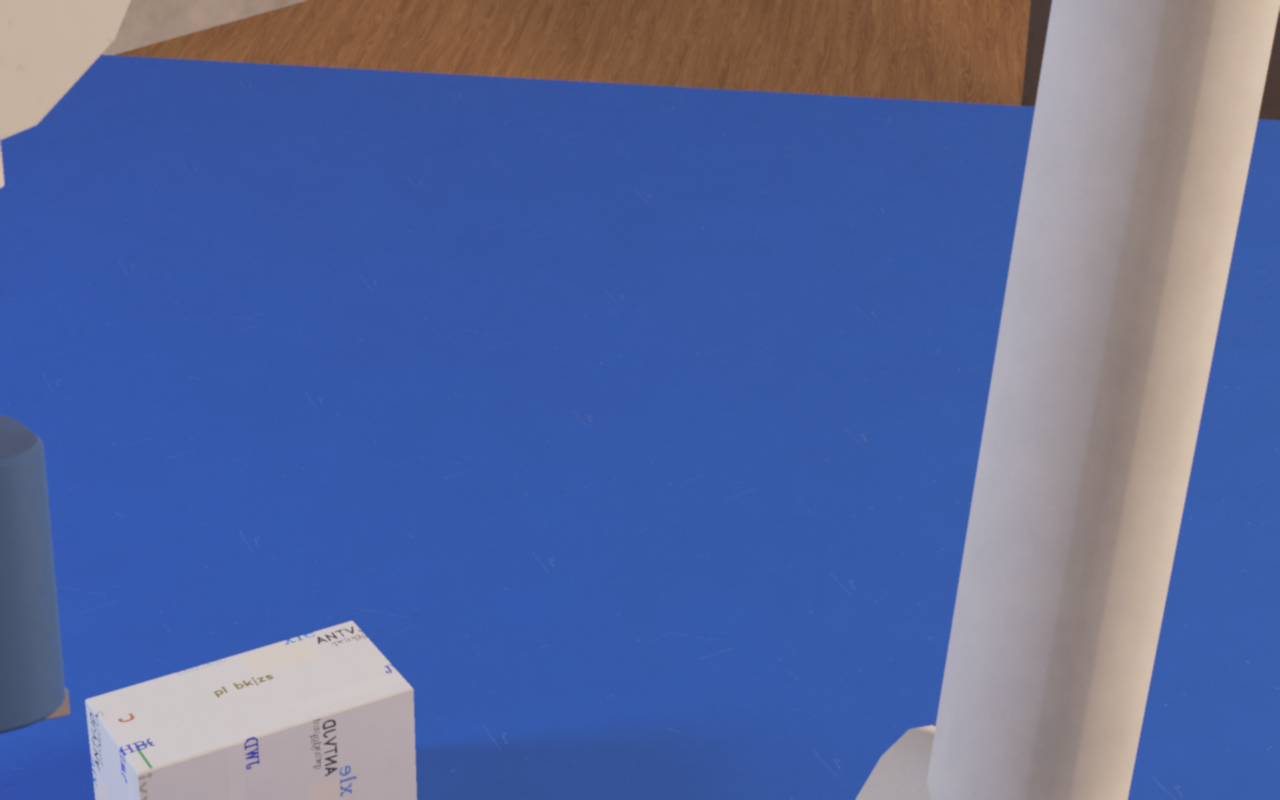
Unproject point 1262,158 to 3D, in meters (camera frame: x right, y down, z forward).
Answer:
(0.463, -0.180, 1.989)

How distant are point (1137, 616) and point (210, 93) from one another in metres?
1.243

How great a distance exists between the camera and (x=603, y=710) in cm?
135.4

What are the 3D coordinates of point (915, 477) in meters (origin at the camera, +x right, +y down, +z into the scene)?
(0.161, 0.045, 1.565)

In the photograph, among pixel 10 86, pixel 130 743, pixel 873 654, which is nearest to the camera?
pixel 10 86

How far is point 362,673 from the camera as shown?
1.242 m

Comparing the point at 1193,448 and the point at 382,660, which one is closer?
the point at 1193,448

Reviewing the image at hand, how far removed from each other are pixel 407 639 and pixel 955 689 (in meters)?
0.459

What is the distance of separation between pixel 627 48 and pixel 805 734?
2.870 meters

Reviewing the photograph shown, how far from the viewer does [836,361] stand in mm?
1692

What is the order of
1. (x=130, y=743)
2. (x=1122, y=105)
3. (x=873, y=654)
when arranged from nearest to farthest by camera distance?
(x=1122, y=105) → (x=130, y=743) → (x=873, y=654)

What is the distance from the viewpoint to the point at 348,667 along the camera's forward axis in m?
1.247

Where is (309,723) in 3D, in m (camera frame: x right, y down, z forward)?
(-0.150, 0.146, 1.210)

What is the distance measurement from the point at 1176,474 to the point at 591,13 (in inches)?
131.96

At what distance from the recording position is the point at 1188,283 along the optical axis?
93.7 centimetres

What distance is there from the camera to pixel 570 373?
1673 millimetres

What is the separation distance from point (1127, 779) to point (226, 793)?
16.32 inches

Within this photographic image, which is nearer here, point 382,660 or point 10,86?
point 10,86

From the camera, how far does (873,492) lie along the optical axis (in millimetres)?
1549

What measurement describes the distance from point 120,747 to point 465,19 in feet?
10.244

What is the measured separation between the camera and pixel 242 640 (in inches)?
55.30

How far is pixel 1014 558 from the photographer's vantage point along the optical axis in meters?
0.980
